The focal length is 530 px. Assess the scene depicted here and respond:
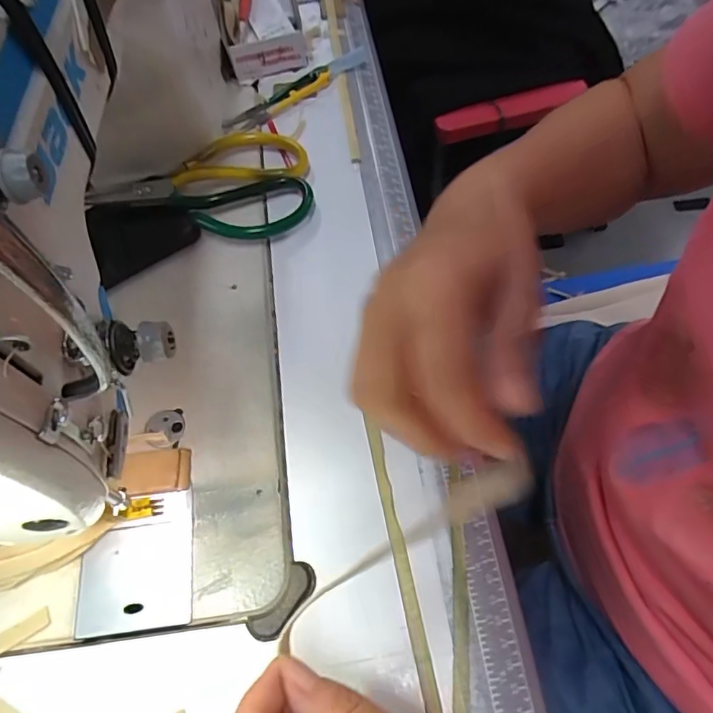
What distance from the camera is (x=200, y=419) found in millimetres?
332

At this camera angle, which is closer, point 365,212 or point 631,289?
point 365,212

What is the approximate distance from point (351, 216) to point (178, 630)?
296 mm

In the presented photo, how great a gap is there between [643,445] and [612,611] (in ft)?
0.41

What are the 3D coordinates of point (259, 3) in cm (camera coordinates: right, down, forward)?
(-9.1, -32.9, 49.6)

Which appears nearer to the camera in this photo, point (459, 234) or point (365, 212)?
point (459, 234)

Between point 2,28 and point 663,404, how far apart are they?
35.4 centimetres

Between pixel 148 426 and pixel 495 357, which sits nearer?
pixel 495 357

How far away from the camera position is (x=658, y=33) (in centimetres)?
151.8

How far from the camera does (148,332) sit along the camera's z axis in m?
0.21

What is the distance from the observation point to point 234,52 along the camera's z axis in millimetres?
460

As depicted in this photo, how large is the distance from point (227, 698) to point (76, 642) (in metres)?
0.09

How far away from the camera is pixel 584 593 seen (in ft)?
1.27

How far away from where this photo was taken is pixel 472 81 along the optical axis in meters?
1.04

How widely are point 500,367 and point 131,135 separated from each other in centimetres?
33.3

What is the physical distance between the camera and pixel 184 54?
374 mm

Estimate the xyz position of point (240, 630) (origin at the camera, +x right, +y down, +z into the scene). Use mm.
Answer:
(-61, 143, 277)

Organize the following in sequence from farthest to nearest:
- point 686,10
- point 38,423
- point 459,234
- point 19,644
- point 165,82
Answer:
point 686,10
point 165,82
point 19,644
point 459,234
point 38,423

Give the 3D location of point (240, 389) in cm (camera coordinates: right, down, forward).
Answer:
(-7.4, 2.1, 33.9)

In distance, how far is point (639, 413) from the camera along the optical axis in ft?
1.09

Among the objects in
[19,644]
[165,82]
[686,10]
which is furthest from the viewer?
[686,10]

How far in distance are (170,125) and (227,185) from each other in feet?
0.19

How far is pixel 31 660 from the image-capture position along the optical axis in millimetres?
277
